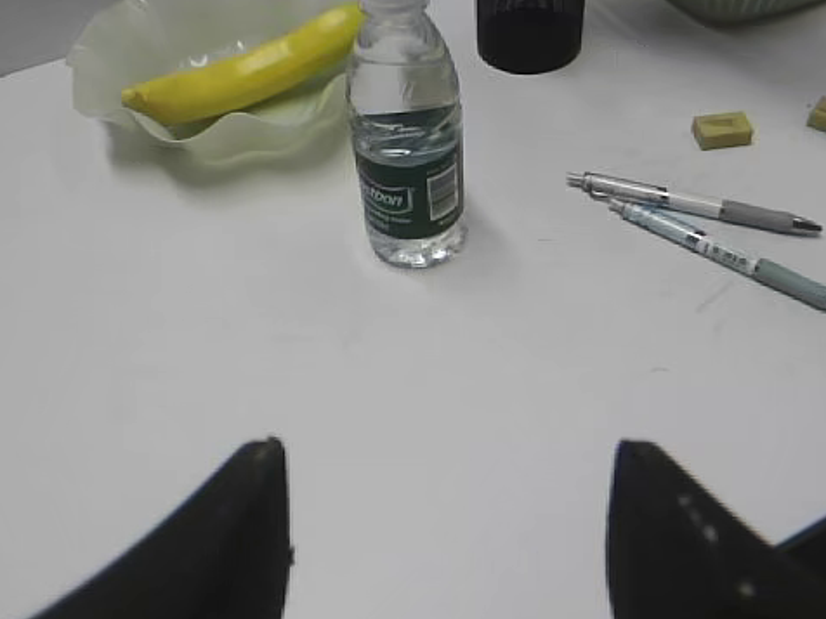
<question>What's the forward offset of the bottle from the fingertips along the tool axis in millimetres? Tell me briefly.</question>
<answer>About 318 mm, forward only.</answer>
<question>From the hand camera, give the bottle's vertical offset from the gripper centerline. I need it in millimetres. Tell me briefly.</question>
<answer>Shift 11 mm up to line up.</answer>
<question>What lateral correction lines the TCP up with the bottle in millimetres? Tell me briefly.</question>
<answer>Around 17 mm to the left.</answer>
